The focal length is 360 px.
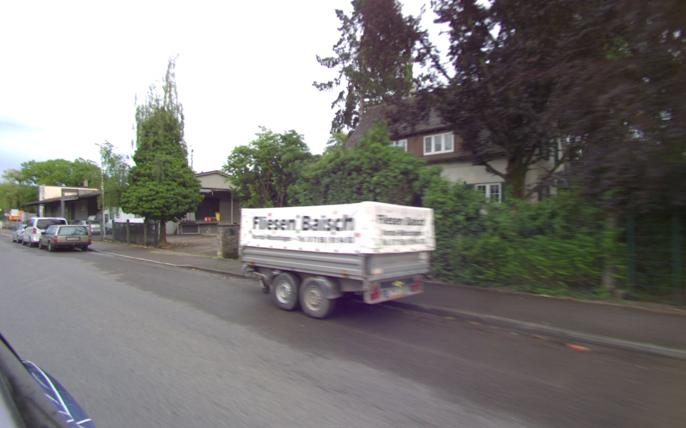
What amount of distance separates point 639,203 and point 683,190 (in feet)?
4.79

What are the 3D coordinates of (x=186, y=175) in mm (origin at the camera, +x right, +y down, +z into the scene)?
(-9172, -2197, 20819)

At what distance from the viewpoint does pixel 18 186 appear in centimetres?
7824

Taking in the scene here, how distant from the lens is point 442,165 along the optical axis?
378 inches

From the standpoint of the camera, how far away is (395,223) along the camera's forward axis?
209 inches

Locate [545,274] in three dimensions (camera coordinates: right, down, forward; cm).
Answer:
(397, 115, 706)

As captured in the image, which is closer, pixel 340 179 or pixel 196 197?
pixel 340 179

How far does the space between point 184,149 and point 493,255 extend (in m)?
18.8

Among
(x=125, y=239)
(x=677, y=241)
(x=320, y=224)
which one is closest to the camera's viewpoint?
(x=320, y=224)

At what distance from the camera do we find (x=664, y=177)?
19.3ft

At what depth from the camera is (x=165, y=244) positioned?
2090cm

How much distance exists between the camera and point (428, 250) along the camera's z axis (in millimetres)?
6010

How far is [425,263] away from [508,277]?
2.58 meters

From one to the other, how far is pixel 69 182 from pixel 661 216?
9361 cm

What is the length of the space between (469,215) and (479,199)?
532 millimetres

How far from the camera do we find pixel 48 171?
246 ft

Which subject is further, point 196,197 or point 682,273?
point 196,197

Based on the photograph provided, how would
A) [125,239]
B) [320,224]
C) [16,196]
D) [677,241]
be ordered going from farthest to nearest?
[16,196]
[125,239]
[677,241]
[320,224]

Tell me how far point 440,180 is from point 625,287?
4.02 meters

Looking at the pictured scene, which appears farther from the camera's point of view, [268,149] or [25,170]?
[25,170]

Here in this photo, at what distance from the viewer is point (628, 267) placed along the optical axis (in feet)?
21.7

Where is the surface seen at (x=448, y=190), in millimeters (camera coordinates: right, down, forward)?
(2470, -529, 8378)

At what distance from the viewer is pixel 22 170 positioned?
252 feet
